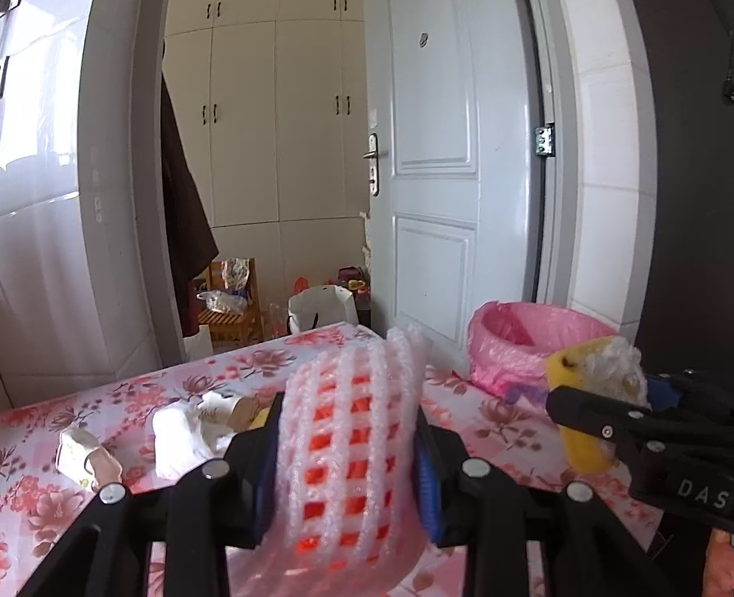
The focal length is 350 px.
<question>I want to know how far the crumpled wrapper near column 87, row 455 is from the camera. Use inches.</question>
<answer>about 9 inches</answer>
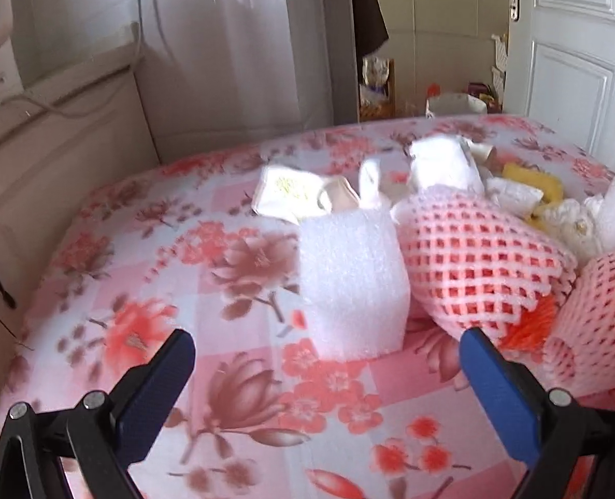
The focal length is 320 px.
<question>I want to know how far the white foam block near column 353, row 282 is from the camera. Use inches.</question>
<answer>about 6 inches</answer>
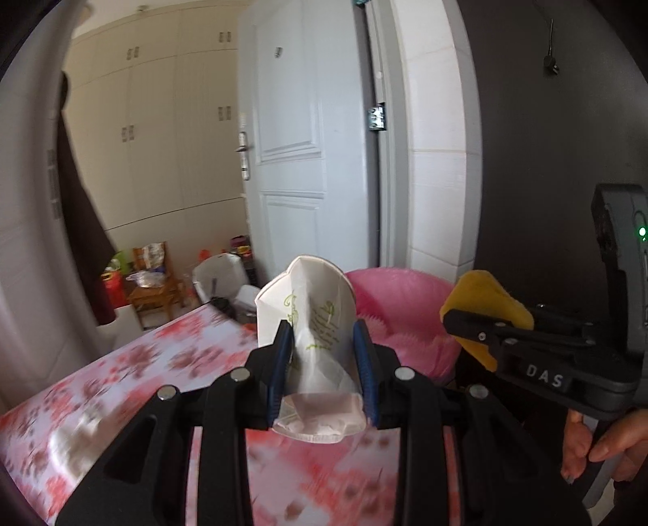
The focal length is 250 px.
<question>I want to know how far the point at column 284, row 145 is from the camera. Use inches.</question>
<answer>about 40 inches</answer>
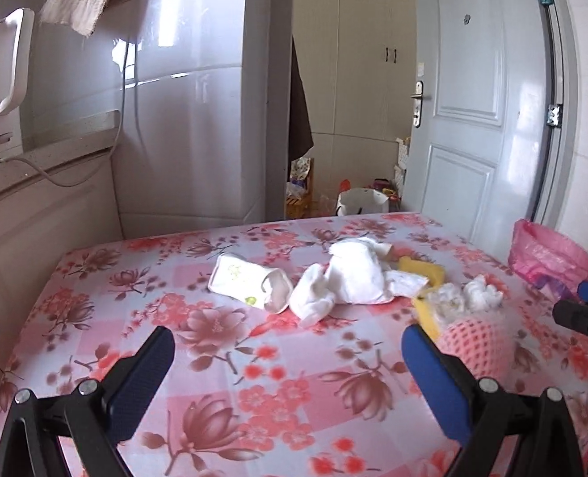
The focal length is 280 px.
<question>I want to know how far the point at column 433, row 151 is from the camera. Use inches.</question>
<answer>about 52 inches</answer>
